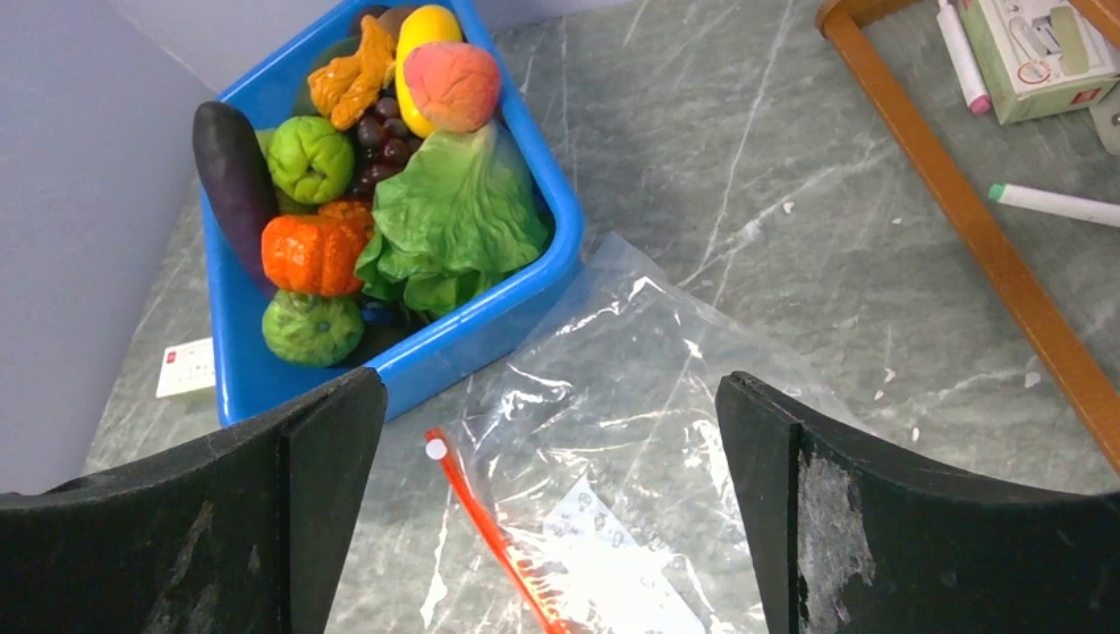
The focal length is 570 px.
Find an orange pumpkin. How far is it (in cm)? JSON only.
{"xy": [313, 245], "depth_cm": 39.5}
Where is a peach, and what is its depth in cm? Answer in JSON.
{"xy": [453, 78], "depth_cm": 39.3}
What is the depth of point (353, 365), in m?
0.49
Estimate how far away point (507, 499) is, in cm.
45.2
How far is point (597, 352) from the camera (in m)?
0.47
